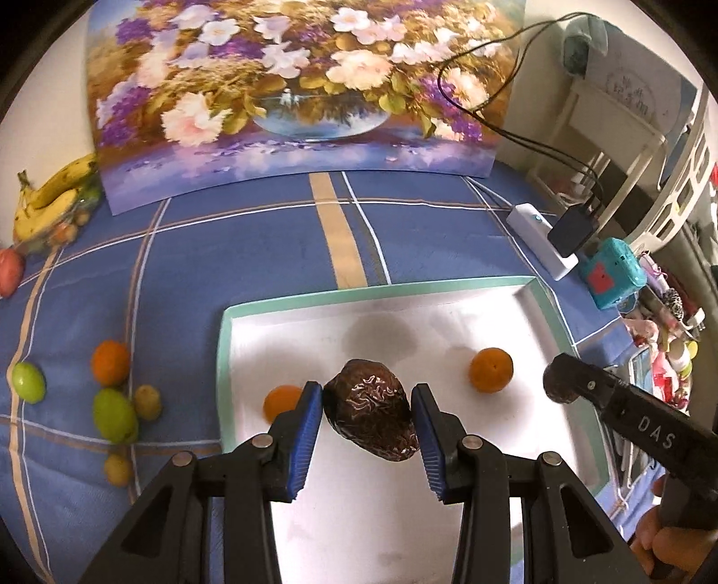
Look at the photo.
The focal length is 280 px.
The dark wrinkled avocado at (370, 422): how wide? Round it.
3 cm, roughly.

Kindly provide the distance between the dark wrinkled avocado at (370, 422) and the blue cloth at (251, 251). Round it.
roughly 20 cm

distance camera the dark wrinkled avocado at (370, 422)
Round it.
Approximately 11 cm.

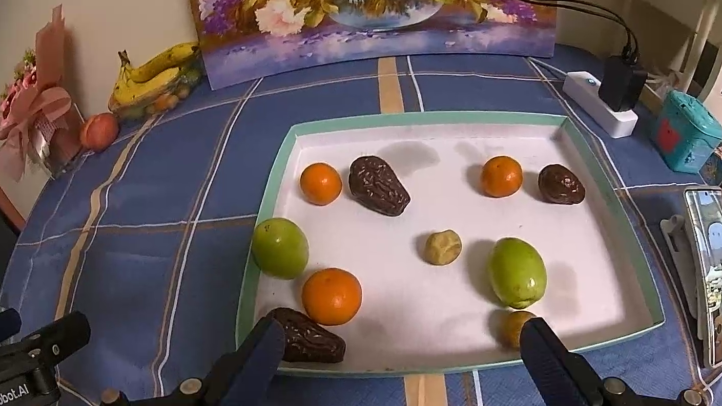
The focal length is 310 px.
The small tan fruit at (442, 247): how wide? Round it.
3 cm, roughly.

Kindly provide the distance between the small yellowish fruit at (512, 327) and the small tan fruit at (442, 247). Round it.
roughly 7 cm

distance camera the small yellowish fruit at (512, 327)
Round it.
Approximately 18 cm.

